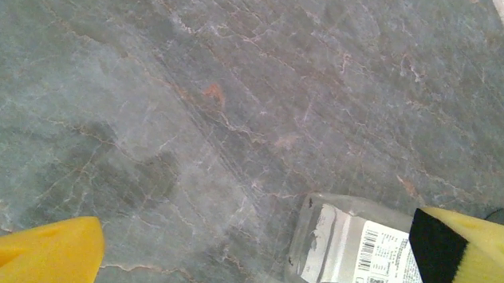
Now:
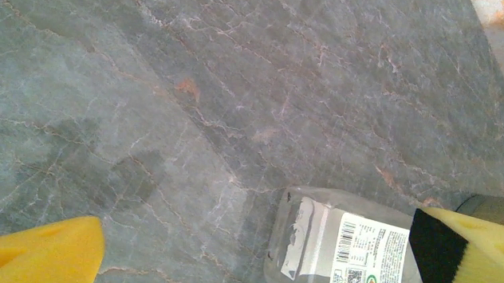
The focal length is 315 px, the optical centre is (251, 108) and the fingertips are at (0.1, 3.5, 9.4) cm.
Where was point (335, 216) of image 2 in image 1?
[357, 223]
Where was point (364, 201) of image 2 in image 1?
[385, 210]
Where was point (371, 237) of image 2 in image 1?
[393, 247]
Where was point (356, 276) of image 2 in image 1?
out of view
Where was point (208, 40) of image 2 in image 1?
[234, 47]
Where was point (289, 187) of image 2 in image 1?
[310, 193]
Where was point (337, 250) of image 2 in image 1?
[359, 258]
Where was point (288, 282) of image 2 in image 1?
out of view
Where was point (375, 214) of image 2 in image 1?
[396, 222]
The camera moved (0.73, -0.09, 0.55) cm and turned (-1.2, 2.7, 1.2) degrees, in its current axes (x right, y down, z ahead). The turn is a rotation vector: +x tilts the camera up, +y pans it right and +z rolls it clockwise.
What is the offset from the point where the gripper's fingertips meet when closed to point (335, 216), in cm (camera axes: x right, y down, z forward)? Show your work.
In image 1: (357, 223)
Lens distortion: small
Without the rotation = (357, 223) rotated by (1.2, -2.7, -1.2) degrees = (342, 212)
Parallax in x = 342 - 335 = 7 px, too small to triangulate
Depth by eye: about 23.1 cm
Right of the camera = (x - centre x) * depth / focal length = (335 - 251) * 23.1 / 315 = 6.2 cm
Down from the camera = (y - centre y) * depth / focal length = (216 - 108) * 23.1 / 315 = 7.9 cm
From the fingertips = (right, down, depth) - fingertips = (6.2, 7.9, 23.1) - (0.1, 3.5, 9.4) = (6.1, 4.4, 13.7) cm
Would the fingertips close on that exact spot? no
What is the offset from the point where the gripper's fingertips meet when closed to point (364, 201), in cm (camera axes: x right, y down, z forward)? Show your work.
In image 1: (385, 210)
Lens distortion: small
Without the rotation = (385, 210) rotated by (1.2, -2.7, -1.2) degrees = (369, 198)
Parallax in x = 369 - 364 = 5 px, too small to triangulate
Depth by eye: about 25.8 cm
Right of the camera = (x - centre x) * depth / focal length = (364 - 251) * 25.8 / 315 = 9.3 cm
Down from the camera = (y - centre y) * depth / focal length = (201 - 108) * 25.8 / 315 = 7.6 cm
From the fingertips = (right, down, depth) - fingertips = (9.3, 7.6, 25.8) - (0.1, 3.5, 9.4) = (9.2, 4.1, 16.4) cm
Would the fingertips close on that exact spot? no
